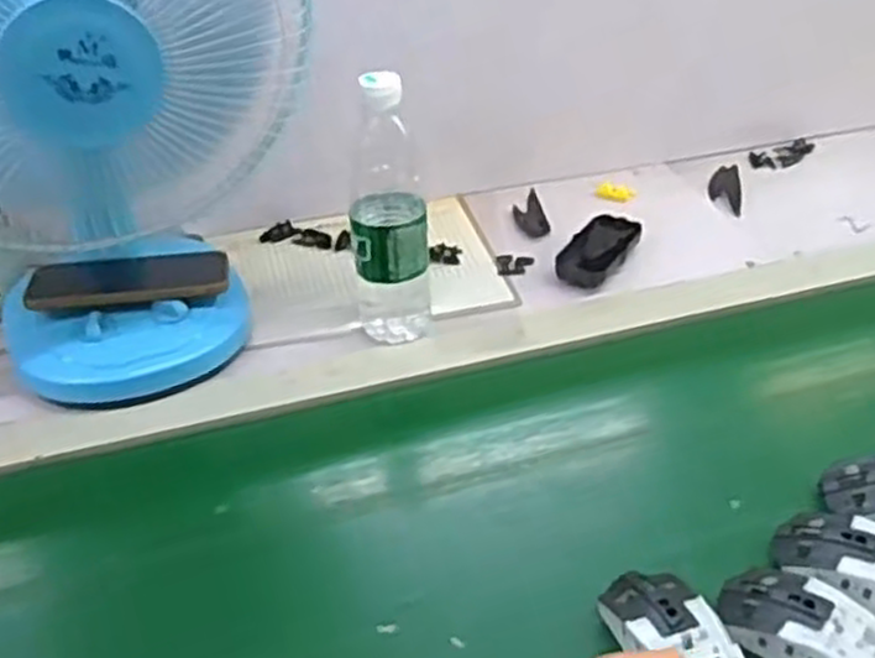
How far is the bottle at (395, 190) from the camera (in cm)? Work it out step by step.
Endpoints: (375, 70), (398, 343)
Real size ≈ 22.7 cm
Apparent size = √((398 − 375)² + (343 − 70)²) = 274 px
Focal length ≈ 900 px
Distance = focal length × real size / apparent size = 900 × 22.7 / 274 = 74.6 cm
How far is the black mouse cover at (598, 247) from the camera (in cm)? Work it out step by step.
Endpoints: (627, 218), (567, 283)
Real size ≈ 8.5 cm
Apparent size = √((627 − 567)² + (283 − 218)²) = 88 px
Distance = focal length × real size / apparent size = 900 × 8.5 / 88 = 86.9 cm
